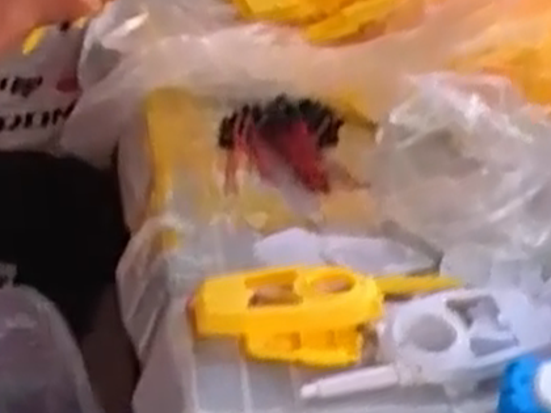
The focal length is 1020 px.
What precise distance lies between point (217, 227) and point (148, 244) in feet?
0.155

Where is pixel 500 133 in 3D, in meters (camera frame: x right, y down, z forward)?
(0.143, -0.047, 0.648)

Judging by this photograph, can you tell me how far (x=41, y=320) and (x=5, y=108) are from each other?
1.784 feet

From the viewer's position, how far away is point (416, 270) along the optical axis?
648 mm

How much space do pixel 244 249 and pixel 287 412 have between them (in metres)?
0.144

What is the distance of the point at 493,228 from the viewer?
631 mm

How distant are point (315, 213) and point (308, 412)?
8.05 inches

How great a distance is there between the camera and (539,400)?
20.25 inches

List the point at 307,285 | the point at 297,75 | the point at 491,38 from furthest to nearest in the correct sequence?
1. the point at 297,75
2. the point at 491,38
3. the point at 307,285

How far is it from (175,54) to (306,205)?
0.263 meters

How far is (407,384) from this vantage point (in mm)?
563

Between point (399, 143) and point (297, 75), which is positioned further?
point (297, 75)

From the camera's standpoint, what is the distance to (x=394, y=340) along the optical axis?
0.572m

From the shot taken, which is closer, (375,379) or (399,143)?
(375,379)

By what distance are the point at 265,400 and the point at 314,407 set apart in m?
0.026

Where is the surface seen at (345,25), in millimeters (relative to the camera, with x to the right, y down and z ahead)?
(64, -166, 940)

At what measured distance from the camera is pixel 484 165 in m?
0.652

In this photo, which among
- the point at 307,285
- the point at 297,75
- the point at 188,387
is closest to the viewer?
the point at 188,387

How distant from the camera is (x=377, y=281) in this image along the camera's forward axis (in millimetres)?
607

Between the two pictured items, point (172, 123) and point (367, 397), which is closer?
point (367, 397)

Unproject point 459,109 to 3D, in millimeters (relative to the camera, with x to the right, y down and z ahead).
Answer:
(120, -63, 665)

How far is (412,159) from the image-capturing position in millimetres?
663

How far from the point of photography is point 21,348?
0.744 metres
